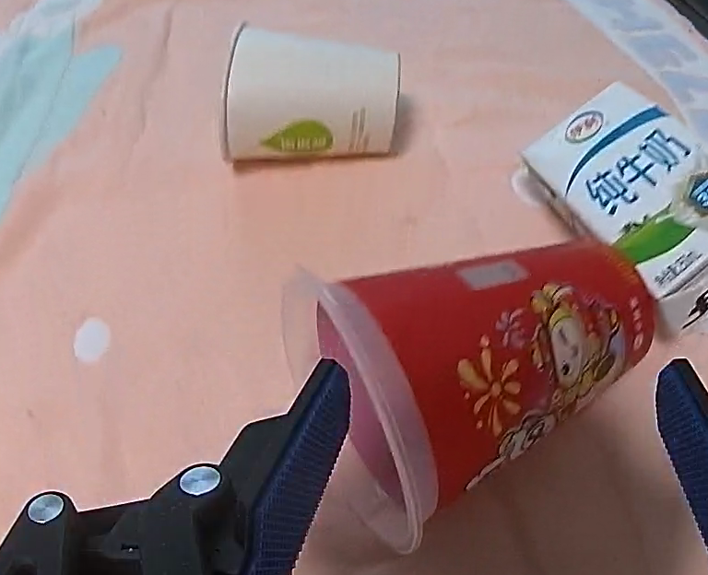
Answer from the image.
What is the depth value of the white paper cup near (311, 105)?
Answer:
10 in
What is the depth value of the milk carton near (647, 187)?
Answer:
8 in
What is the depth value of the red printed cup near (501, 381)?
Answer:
6 in
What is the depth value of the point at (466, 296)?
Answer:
6 in
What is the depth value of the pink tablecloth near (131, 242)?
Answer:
10 in
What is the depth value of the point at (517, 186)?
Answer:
11 in
